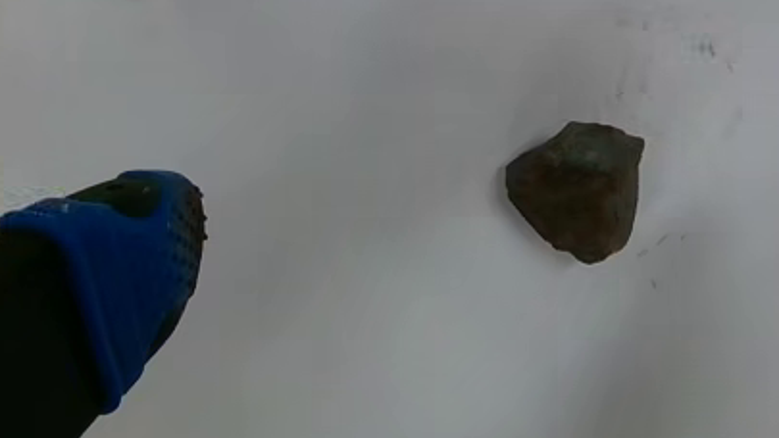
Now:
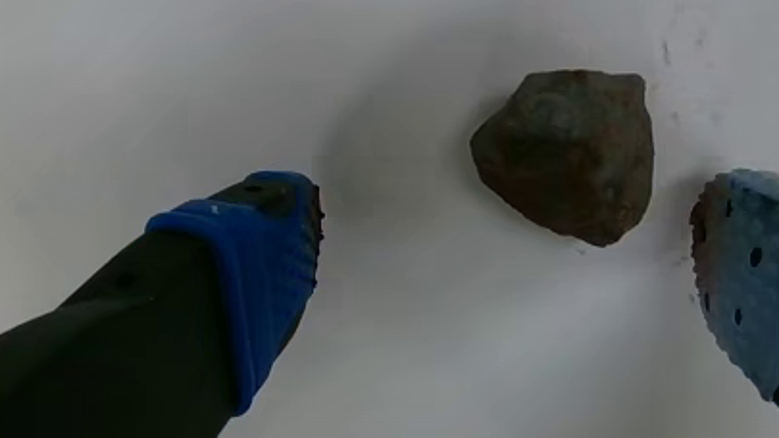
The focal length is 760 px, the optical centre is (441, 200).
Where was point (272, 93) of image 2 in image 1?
[319, 135]
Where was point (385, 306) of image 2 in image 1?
[411, 305]
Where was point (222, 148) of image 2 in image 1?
[278, 181]
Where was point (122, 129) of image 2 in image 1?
[198, 170]
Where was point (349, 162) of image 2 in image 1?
[380, 187]
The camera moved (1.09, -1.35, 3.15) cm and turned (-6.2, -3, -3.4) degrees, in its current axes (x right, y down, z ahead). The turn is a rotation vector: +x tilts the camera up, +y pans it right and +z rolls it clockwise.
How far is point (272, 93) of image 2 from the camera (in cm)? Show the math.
In image 1: (319, 135)
Lens distortion: small
With the camera's turn undone = (319, 135) rotated by (6.2, 3, 3.4) degrees = (364, 46)
Parallax in x = 364 - 272 = 92 px
Pixels from centre = 364 - 441 = -77 px
Depth = (focal length * move right - pixels from centre * move ahead) / parallax = (760 * 1.09 - (-77) * 3.15) / 92 = (828.4 - (-242.55)) / 92 = 1070.95 / 92 = 11.6 cm
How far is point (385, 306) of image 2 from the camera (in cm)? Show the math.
In image 1: (411, 305)
Lens distortion: small
With the camera's turn undone = (411, 305) rotated by (6.2, 3, 3.4) degrees = (447, 221)
Parallax in y = 221 - 306 = -85 px
Pixels from centre = 221 - 200 = 21 px
Depth = (focal length * move down - pixels from centre * move ahead) / parallax = (760 * (-1.35) - 21 * 3.15) / (-85) = (-1026 - 66.15) / (-85) = -1092.15 / (-85) = 12.8 cm
